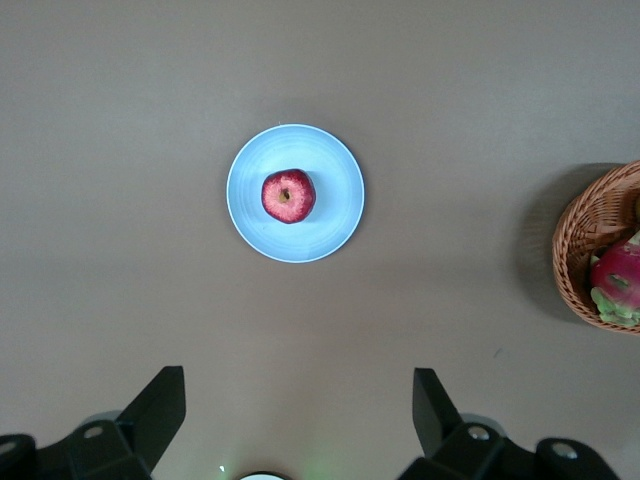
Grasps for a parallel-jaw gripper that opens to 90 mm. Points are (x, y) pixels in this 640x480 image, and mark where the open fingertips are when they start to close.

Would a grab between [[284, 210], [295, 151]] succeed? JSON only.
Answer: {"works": false, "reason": "finger_hits_object"}

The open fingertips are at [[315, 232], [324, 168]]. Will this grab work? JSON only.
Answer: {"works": false, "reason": "slips"}

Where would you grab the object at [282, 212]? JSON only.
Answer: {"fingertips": [[268, 168], [310, 220]]}

